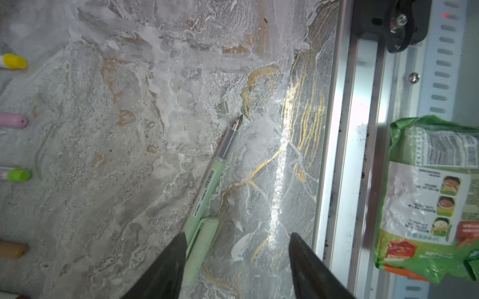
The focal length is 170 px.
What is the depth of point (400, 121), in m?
0.146
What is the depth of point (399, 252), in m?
0.154
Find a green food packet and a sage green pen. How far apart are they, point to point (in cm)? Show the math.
Green food packet: at (427, 194), depth ≈ 14.4 cm
Sage green pen: at (207, 186), depth ≈ 14.7 cm
Offset across the image ≈ 18.9 cm
Depth offset = 14.7 - 14.4 = 0.3 cm
Distance = sqrt(offset across the image^2 + depth offset^2) = sqrt(18.9^2 + 0.3^2) = 18.9 cm
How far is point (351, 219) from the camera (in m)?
0.170
